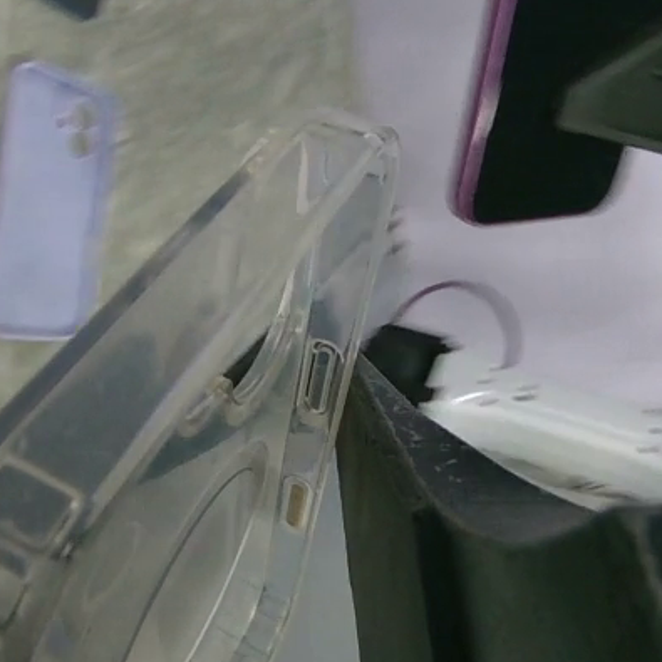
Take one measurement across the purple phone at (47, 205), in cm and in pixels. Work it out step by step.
True span ≈ 15.6 cm
Edge pixels: (31, 338), (65, 72)
Span in the image = sqrt((65 - 31)^2 + (338 - 72)^2) = 268 px
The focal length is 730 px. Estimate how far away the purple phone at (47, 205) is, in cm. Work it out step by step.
Depth = focal length * true span / span in the image = 730 * 15.6 / 268 = 42.5 cm
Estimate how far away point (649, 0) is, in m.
0.22
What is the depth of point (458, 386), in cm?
54.2
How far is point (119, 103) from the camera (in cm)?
46.5
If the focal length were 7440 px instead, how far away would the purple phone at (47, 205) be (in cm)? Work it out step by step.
Depth = focal length * true span / span in the image = 7440 * 15.6 / 268 = 433.1 cm
